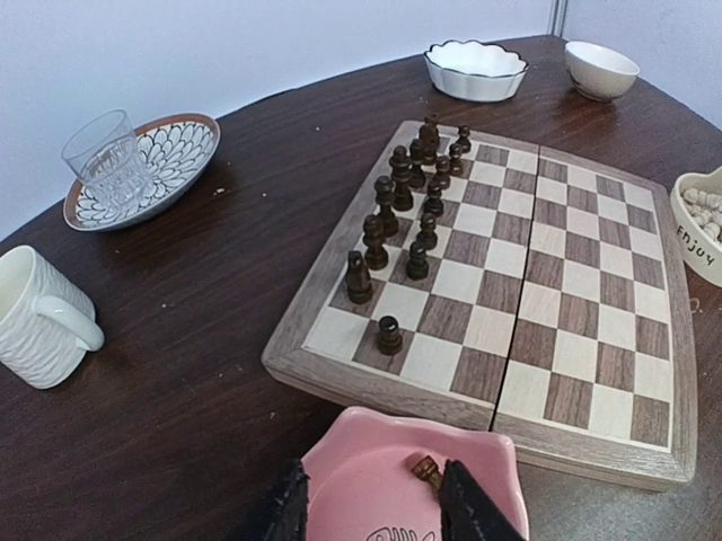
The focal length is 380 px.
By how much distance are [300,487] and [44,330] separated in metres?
0.269

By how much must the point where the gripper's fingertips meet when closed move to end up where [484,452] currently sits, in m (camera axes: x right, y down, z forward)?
(0.053, 0.029, 0.070)

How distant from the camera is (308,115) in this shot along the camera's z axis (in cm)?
44.5

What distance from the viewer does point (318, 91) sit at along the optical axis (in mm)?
486

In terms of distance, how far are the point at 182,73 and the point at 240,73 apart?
85 millimetres

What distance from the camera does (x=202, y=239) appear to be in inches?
12.95

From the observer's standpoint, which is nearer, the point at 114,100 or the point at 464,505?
the point at 464,505

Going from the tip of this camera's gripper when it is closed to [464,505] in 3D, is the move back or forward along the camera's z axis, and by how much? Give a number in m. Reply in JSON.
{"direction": "back", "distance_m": 0.024}

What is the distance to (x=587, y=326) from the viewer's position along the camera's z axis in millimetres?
221

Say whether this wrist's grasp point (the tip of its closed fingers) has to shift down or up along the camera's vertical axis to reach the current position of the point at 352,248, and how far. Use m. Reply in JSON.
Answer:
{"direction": "up", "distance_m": 0.077}

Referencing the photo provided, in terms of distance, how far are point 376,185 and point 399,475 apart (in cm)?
18.1

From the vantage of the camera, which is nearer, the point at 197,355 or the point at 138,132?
the point at 197,355

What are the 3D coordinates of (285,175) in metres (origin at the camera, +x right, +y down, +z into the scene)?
(-0.088, -0.109, 0.372)

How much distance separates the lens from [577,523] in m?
0.171

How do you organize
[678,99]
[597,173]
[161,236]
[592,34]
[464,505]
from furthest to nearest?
1. [592,34]
2. [678,99]
3. [161,236]
4. [597,173]
5. [464,505]

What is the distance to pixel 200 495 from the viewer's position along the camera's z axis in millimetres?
197

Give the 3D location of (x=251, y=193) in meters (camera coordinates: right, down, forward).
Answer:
(-0.121, -0.088, 0.361)

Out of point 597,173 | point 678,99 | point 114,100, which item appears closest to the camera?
point 597,173

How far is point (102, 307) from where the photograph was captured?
0.953 ft

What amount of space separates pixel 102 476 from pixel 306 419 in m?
0.164

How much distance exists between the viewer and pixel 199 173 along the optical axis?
335mm

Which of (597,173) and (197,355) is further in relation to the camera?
(597,173)

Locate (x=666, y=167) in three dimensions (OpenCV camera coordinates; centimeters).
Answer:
(36.1, -14.0, 35.6)

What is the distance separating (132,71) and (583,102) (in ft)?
2.046

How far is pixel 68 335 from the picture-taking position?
23.7 cm

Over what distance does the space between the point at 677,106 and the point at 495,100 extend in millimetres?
373

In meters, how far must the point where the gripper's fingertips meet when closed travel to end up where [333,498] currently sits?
0.119
